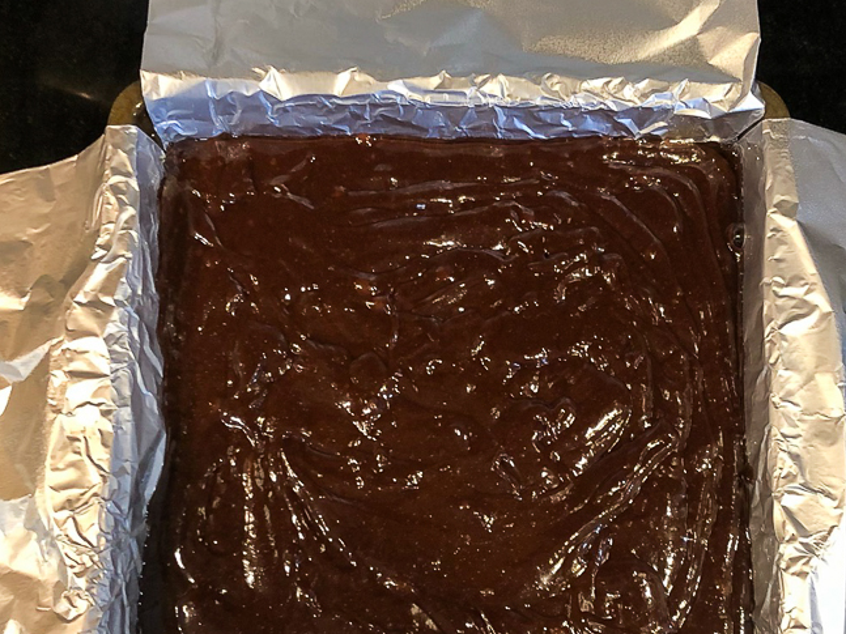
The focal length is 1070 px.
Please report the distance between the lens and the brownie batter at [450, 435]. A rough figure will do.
Depth: 39 centimetres.
